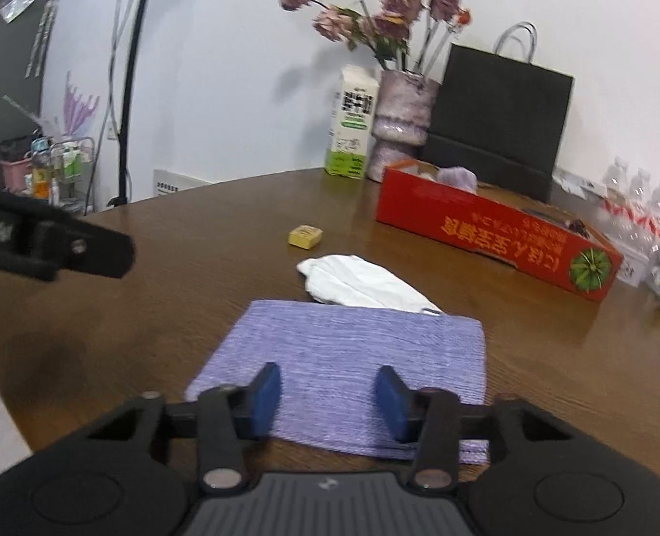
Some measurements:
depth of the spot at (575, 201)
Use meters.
Approximately 0.552 meters.
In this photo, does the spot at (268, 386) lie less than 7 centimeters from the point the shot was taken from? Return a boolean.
False
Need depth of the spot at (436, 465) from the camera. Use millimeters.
Approximately 58 millimeters.
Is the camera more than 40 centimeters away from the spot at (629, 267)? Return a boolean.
True
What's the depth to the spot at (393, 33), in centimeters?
Approximately 55.1 centimeters.
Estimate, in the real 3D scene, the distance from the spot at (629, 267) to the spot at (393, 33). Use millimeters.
Approximately 615 millimeters.
